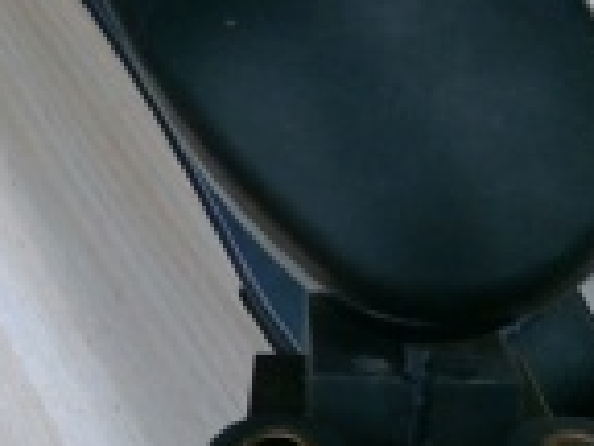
distance from camera to the spot at (245, 299) ... 168 mm
viewer distance to the spot at (113, 117) ... 194 mm
the spot at (249, 158) depth value ... 83 mm
depth at the spot at (571, 431) ... 77 mm
